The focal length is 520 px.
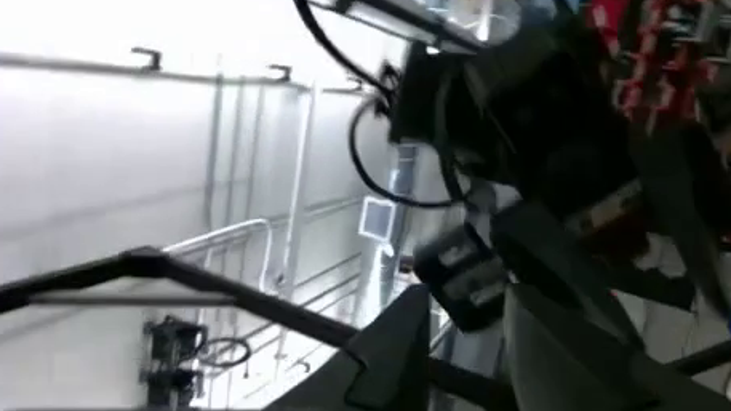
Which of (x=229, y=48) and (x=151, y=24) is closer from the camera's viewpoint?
(x=151, y=24)

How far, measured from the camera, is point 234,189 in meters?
3.210

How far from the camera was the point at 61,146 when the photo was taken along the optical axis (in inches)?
89.83

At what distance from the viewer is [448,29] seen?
3.050m

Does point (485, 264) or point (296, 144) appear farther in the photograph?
point (296, 144)

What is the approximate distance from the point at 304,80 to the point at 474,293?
337.5cm

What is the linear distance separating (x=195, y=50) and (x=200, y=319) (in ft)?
4.944

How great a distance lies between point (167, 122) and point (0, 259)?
3.036 feet

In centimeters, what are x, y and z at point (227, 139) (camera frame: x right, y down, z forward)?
(-77.7, -37.3, 306.2)

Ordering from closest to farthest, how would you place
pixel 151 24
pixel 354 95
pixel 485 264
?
pixel 485 264 → pixel 151 24 → pixel 354 95

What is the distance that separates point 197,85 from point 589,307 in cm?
282.5

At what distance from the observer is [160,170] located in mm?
2733

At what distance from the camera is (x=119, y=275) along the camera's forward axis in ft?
3.203

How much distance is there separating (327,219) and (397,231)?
755 millimetres

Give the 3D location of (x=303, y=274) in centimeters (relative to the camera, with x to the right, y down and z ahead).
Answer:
(-46.9, 53.3, 405.0)

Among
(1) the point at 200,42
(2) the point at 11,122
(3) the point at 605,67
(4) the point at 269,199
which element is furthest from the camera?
(4) the point at 269,199

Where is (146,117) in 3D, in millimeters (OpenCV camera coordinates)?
(-1035, -417, 2581)

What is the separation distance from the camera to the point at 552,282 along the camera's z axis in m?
0.218

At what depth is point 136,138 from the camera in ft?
8.441

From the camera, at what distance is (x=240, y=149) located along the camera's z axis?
316.7 centimetres

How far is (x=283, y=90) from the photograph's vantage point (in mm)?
3334

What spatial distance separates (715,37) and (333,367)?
2313mm

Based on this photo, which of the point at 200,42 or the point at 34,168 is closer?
the point at 34,168
